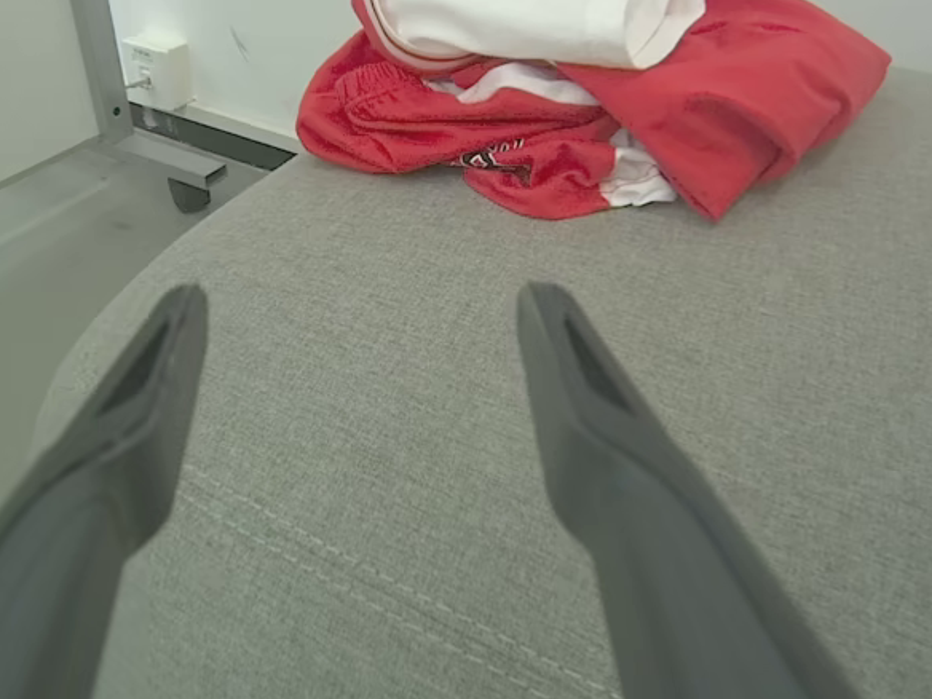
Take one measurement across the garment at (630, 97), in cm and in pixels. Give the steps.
Real size ≈ 25.4 cm
Endpoints: (312, 82), (859, 109)
Size in the image = √((859 - 312)² + (109 - 82)²) = 548 px
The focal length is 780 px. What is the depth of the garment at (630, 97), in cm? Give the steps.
Depth = focal length · real size / size in the image = 780 · 25.4 / 548 = 36.2 cm
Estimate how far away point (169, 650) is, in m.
0.232
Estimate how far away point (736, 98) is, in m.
0.302
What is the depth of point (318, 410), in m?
0.269
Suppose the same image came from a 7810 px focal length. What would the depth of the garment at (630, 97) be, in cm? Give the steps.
Depth = focal length · real size / size in the image = 7810 · 25.4 / 548 = 362.0 cm
